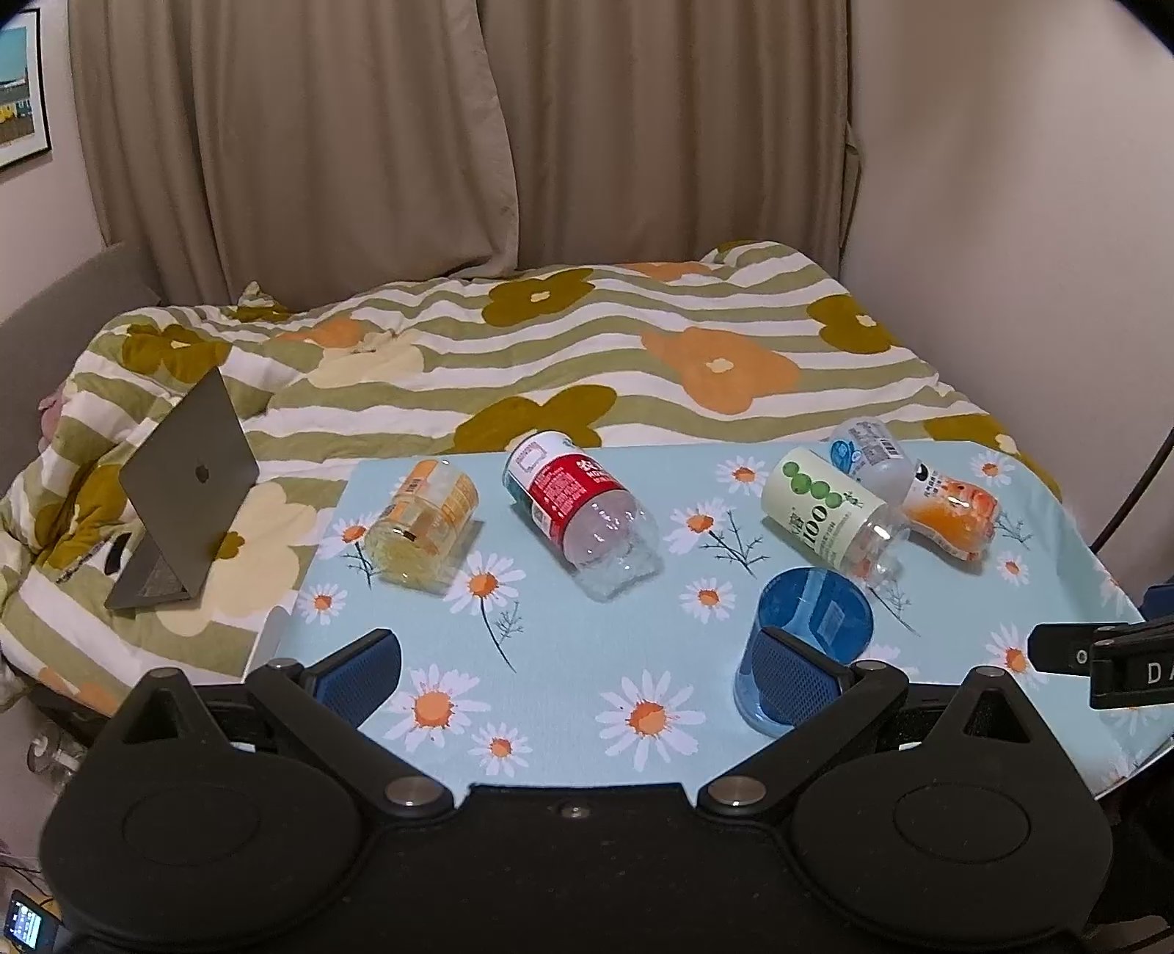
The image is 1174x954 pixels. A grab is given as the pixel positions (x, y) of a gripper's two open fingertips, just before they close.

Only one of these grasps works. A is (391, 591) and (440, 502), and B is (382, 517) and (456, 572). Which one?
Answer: B

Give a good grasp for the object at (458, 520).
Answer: [[352, 557], [459, 564]]

